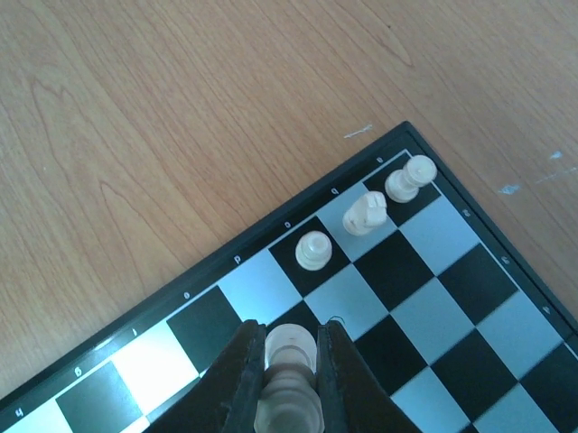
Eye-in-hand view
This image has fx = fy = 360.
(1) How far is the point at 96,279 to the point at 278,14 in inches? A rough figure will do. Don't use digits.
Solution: Eight inches.
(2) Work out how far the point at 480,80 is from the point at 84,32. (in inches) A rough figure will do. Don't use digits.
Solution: Ten inches.
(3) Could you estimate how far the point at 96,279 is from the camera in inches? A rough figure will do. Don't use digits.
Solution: Eight inches.
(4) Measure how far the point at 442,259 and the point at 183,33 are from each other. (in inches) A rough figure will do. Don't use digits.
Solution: Eight inches.
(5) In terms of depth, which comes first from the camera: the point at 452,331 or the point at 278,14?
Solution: The point at 452,331.
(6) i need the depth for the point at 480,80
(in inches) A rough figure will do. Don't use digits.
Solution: Nine inches.
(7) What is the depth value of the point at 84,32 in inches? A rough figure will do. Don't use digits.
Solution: Nine inches.
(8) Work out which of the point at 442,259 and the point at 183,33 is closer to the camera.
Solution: The point at 442,259.
